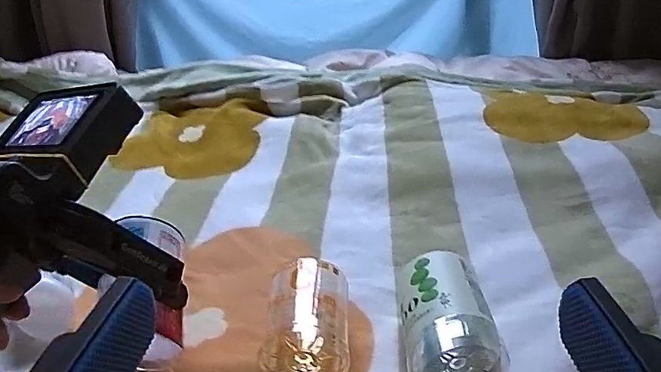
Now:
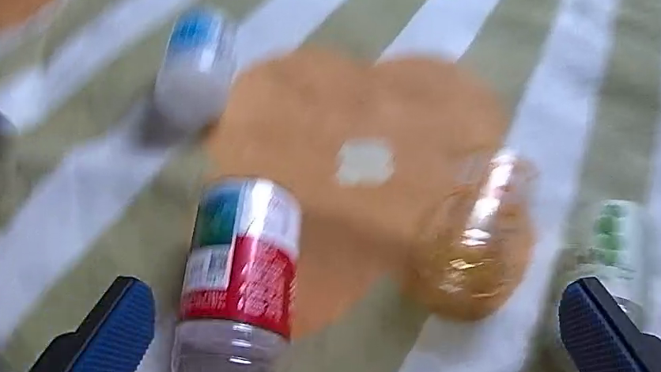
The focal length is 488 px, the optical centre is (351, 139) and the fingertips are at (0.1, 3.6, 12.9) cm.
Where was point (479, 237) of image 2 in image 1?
[308, 334]
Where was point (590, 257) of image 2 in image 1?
[414, 305]
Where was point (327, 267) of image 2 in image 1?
out of view
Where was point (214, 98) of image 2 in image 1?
[62, 309]
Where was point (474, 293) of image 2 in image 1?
out of view
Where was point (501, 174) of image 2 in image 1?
[306, 274]
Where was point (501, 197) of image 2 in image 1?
[316, 293]
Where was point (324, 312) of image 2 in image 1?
out of view
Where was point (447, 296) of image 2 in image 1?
out of view
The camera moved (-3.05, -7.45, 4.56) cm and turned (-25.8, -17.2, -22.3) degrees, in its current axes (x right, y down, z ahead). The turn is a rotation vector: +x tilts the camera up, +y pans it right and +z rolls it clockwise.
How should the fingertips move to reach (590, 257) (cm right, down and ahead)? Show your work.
Match in image 1: (414, 305)
Lens distortion: large, but it mostly cancels out here
Corrected for the turn = (414, 305) rotated by (25.8, 17.2, 22.3) degrees = (536, 127)
Parallax in y = 127 - 257 = -130 px
Pixels from centre = 127 - 139 = -12 px
Depth = (focal length * move down - pixels from centre * move ahead) / parallax = (488 * (-7.45) - (-12) * 4.56) / (-130) = (-3635.6 - (-54.72)) / (-130) = -3580.88 / (-130) = 27.5 cm
Right of the camera ~ 15.1 cm
Down from the camera ~ 7.5 cm
From the fingertips = (right, down, depth) - fingertips = (15.1, 7.5, 27.5) - (0.1, 3.6, 12.9) = (15.0, 3.9, 14.6) cm
Between the fingers? no
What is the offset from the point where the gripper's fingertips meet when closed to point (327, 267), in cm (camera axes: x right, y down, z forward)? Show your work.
Match in image 1: out of view, so can't triangulate
Depth ~ 30.5 cm
Right of the camera ~ -1.5 cm
Down from the camera ~ 8.2 cm
From the fingertips = (right, down, depth) - fingertips = (-1.5, 8.2, 30.5) - (0.1, 3.6, 12.9) = (-1.6, 4.6, 17.6) cm
Between the fingers? no
